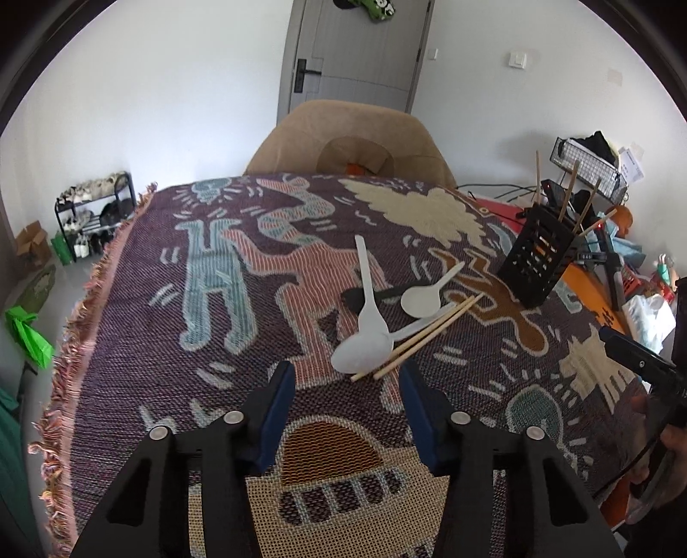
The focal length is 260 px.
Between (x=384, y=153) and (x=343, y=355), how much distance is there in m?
0.657

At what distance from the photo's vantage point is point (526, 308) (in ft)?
0.972

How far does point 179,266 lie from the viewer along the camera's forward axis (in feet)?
0.825

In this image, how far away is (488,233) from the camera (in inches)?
17.25

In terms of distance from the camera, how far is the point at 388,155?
66.0 cm

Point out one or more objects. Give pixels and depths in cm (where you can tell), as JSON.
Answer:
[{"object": "tan chair", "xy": [348, 137], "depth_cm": 63.7}, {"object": "smaller spoon", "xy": [425, 296], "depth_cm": 26.3}, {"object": "big spoon", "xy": [365, 322], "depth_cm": 23.0}, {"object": "grey door", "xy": [361, 56]}]

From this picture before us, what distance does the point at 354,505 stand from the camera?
128mm

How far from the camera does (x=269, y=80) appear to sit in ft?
3.649

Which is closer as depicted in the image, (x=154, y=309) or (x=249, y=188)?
(x=154, y=309)

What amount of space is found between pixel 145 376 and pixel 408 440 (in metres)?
0.209

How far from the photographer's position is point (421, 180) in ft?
2.145

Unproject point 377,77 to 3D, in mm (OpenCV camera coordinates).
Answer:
(205, -1423, 1253)

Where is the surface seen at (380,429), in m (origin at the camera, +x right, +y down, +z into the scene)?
(0.024, 0.091, 0.167)

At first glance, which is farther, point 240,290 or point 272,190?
point 272,190

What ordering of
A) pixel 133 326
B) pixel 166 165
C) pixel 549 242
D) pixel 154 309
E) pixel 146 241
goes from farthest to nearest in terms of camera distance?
pixel 166 165 → pixel 146 241 → pixel 549 242 → pixel 154 309 → pixel 133 326

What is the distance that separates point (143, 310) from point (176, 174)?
1.677 m

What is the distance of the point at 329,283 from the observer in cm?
26.8

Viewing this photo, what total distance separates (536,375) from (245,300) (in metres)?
0.304
